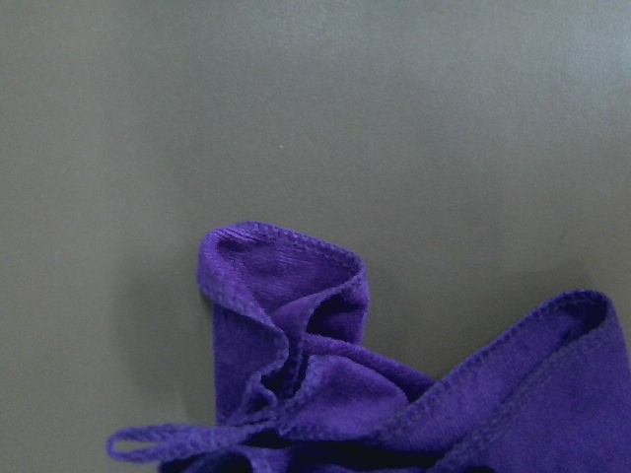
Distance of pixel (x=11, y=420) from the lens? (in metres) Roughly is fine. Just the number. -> 0.18
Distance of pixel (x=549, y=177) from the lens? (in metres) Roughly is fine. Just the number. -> 0.18
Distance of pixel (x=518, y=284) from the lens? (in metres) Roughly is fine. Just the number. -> 0.18
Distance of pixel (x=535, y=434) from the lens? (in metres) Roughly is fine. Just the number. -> 0.15
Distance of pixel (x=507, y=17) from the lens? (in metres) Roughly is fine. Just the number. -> 0.18
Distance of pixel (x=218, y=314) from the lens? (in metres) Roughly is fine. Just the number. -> 0.17
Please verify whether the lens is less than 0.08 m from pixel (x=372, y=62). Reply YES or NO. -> NO
